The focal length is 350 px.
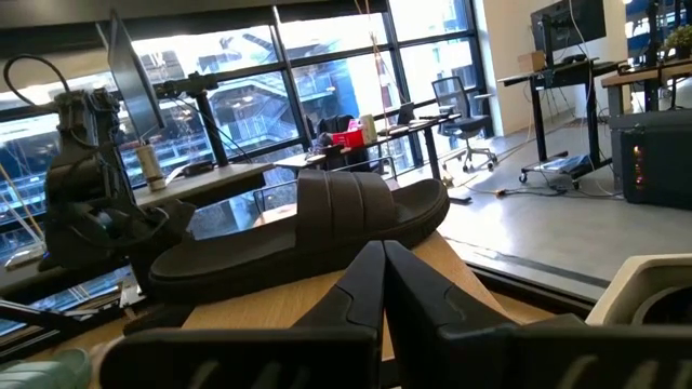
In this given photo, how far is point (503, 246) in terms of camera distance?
2275 mm

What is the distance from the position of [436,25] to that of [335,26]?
138.4cm

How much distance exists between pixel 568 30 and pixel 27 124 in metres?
4.386

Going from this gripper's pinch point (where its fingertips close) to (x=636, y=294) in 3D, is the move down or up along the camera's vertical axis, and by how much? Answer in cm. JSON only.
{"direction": "down", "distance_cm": 3.2}

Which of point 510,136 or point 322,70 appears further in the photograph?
point 510,136

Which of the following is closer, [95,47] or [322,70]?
[95,47]

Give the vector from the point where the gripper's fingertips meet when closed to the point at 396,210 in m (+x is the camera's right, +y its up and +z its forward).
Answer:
(0.024, 0.008, 0.171)

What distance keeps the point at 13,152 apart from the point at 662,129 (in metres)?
4.656

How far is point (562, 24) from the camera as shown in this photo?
2845 mm

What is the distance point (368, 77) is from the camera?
13.171ft

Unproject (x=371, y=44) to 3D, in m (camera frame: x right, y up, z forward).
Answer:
(0.206, 1.726, 3.980)

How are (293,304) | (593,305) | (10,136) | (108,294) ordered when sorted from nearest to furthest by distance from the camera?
(293,304) → (593,305) → (108,294) → (10,136)

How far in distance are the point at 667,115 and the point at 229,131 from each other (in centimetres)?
346.5

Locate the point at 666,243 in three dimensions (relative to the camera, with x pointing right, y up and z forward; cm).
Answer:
(169.2, -25.5, 187.8)

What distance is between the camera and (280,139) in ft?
11.893

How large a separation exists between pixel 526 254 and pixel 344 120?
5.799 feet

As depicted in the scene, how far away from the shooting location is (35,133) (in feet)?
9.020

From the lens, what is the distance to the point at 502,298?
38.5 cm

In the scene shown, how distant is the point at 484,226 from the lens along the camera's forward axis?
2640 mm

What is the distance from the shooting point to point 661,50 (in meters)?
2.387

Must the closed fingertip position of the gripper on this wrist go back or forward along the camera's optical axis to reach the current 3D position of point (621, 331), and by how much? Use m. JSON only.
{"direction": "back", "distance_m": 0.074}

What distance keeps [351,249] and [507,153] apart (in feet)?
14.593

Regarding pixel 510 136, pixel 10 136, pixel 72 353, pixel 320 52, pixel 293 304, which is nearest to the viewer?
pixel 293 304

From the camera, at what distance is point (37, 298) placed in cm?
87.0

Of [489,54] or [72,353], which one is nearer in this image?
[72,353]

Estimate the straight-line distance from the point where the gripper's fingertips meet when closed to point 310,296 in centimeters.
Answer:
15.3

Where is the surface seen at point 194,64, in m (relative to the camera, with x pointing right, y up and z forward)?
(-1.461, 1.213, 3.198)
